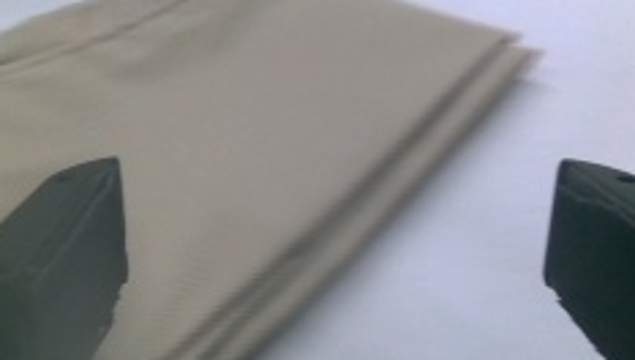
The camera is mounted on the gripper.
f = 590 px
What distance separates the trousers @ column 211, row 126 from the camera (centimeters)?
22.7
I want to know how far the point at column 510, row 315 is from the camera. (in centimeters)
16.7
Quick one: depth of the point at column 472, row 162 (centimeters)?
20.8
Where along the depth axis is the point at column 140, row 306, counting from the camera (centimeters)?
17.1
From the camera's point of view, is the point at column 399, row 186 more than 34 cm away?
No.
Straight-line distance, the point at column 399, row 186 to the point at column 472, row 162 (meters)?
0.028
